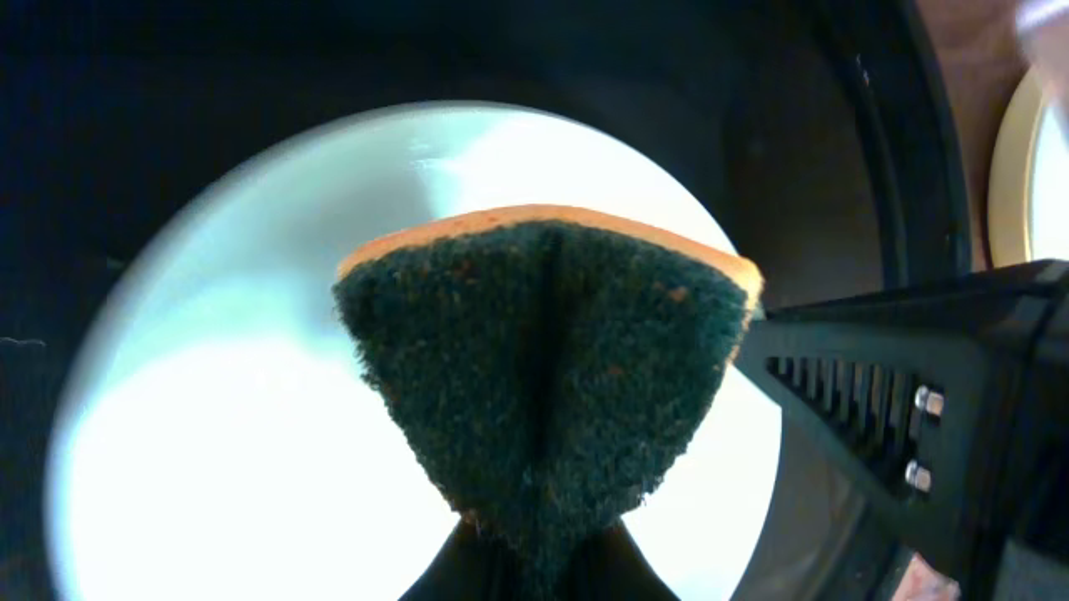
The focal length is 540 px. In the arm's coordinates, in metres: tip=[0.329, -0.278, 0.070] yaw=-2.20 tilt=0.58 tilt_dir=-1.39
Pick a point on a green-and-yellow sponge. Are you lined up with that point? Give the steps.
Green-and-yellow sponge: at (543, 376)
Spot straight below the gripper: (438, 406)
Gap right in the picture ≈ -0.008 m (as if seen from straight overhead; perspective puts the point's pixel right of the landing spot)
Gap up in the picture ≈ 0.025 m
Picture right, in the arm's axes = (cos(yaw), sin(yaw)) = (cos(-2.20), sin(-2.20)) = (-0.589, -0.808)
Picture up, in the arm's axes = (-sin(yaw), cos(yaw)) = (0.808, -0.589)
Move = gap right · picture right + gap up · picture up = -0.008 · (-0.589, -0.808) + 0.025 · (0.808, -0.589) = (0.025, -0.008) m
Target = tip + move = (0.329, -0.278) + (0.025, -0.008) = (0.354, -0.286) m
Length of the move = √(0.025² + (-0.008)²) = 0.026 m
Lined up (within 0.02 m)? 0.026 ≥ 0.02, so no
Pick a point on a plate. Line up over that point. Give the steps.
Plate: at (219, 419)
Spot straight below the gripper: (438, 406)
Gap right in the picture ≈ -0.056 m
Gap up in the picture ≈ 0.002 m
Picture right, in the arm's axes = (cos(yaw), sin(yaw)) = (cos(-2.20), sin(-2.20)) = (-0.589, -0.808)
Picture up, in the arm's axes = (-sin(yaw), cos(yaw)) = (0.808, -0.589)
Move = gap right · picture right + gap up · picture up = -0.056 · (-0.589, -0.808) + 0.002 · (0.808, -0.589) = (0.035, 0.044) m
Target = tip + move = (0.329, -0.278) + (0.035, 0.044) = (0.364, -0.234) m
Length of the move = √(0.035² + 0.044²) = 0.056 m
Lined up already (within 0.02 m)? 0.056 ≥ 0.02, so no
